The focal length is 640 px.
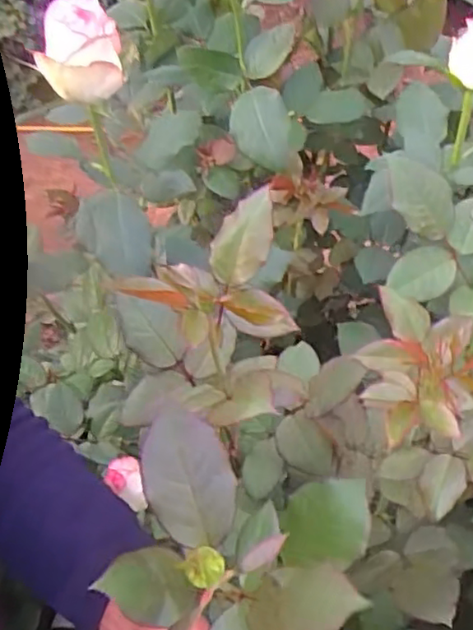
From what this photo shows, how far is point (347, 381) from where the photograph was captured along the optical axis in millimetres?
388

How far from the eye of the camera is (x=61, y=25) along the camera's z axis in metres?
0.376

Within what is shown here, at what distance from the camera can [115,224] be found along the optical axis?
1.474 feet

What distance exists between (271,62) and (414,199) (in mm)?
215

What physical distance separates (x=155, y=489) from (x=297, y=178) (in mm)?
375

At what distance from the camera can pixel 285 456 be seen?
429 millimetres

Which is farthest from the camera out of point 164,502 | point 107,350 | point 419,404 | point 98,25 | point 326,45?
point 326,45

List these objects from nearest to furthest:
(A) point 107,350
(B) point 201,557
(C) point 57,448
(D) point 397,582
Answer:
(B) point 201,557, (C) point 57,448, (D) point 397,582, (A) point 107,350

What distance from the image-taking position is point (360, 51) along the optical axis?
648mm

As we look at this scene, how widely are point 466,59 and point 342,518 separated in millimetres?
305

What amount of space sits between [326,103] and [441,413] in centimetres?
40.5

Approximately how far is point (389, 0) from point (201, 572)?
23.49 inches

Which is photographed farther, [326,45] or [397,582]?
[326,45]

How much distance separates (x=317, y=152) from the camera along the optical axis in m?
0.762

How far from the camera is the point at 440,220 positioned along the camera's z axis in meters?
0.453

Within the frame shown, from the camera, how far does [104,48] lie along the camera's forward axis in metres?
0.381

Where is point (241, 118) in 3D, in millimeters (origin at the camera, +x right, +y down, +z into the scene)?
(4, -169, 550)

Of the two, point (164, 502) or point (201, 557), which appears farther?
point (164, 502)

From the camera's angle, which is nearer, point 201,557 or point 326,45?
point 201,557

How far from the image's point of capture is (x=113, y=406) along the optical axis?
571 mm

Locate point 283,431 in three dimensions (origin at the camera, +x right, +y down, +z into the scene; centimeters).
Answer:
(3.2, 8.0, 44.2)

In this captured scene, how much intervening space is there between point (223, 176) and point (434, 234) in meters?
0.279

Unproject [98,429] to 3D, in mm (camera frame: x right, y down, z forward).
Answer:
(-121, 100, 571)
